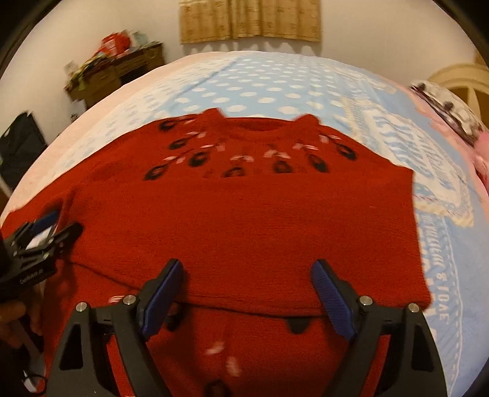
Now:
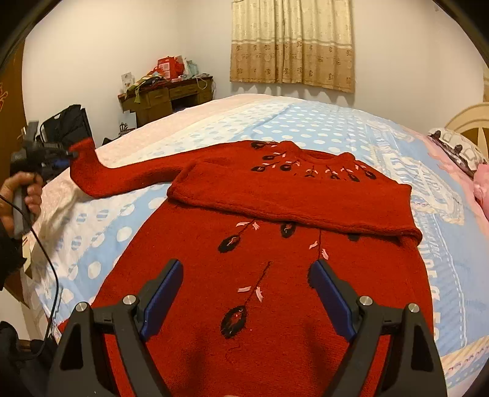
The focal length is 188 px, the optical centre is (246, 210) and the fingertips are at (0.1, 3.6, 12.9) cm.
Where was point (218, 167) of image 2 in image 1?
[99, 186]
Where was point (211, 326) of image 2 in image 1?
out of view
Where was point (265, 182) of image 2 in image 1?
[151, 207]
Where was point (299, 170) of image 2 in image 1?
[220, 161]
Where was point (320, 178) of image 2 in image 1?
[253, 173]
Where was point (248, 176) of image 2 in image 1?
[131, 198]
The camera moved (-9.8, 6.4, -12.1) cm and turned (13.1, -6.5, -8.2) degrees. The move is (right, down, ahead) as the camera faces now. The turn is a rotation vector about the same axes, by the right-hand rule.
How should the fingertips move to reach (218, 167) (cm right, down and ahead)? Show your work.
In image 1: (99, 186)
Lens distortion: too large to triangulate
Estimated depth ~ 30.4 cm
Right of the camera ~ -4.8 cm
Down from the camera ~ -7.3 cm
Offset = (right, down, depth) - fingertips = (-4.8, -7.3, 30.4) - (0.1, 3.6, 12.9) = (-4.9, -10.9, 17.5) cm
Would the fingertips close on that exact spot? no
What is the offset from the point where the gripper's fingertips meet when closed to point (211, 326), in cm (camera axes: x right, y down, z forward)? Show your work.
In image 1: out of view, so can't triangulate
Estimated depth ~ 13.6 cm
Right of the camera ~ -3.0 cm
Down from the camera ~ 9.9 cm
Offset = (right, down, depth) - fingertips = (-3.0, 9.9, 13.6) - (0.1, 3.6, 12.9) = (-3.1, 6.3, 0.7) cm
Would the fingertips close on that exact spot? no
